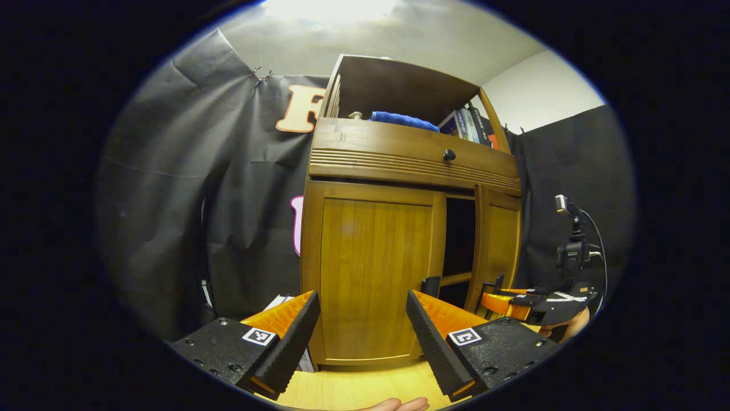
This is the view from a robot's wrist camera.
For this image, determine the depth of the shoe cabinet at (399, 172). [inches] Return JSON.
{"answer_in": 13.1}
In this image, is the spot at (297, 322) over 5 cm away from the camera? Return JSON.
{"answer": true}
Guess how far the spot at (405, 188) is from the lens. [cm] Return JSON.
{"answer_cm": 33.5}
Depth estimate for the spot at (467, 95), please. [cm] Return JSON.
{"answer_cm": 56.5}
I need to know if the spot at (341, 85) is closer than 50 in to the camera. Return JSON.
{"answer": true}
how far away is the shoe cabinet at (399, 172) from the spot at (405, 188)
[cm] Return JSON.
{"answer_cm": 3.7}
